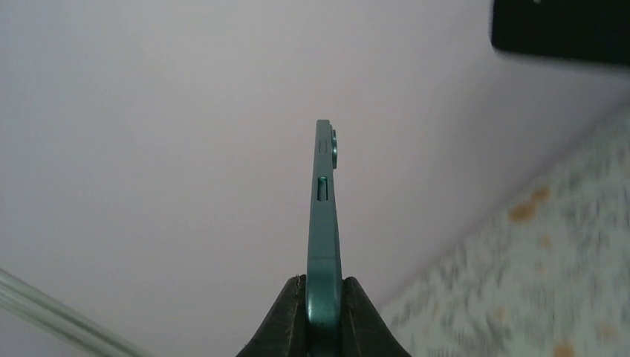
I'd like to know which is nearer the camera: the dark teal phone at (325, 216) or the spot at pixel (456, 190). Answer: the dark teal phone at (325, 216)
farther from camera: the spot at pixel (255, 282) than the spot at pixel (79, 190)? Answer: yes
In this picture, how far from the camera is the spot at pixel (562, 144)? Answer: about 494 millimetres
Find the distance between the spot at pixel (182, 89) and the camera. Answer: about 420 millimetres
distance camera the spot at pixel (151, 250) Answer: about 504 millimetres
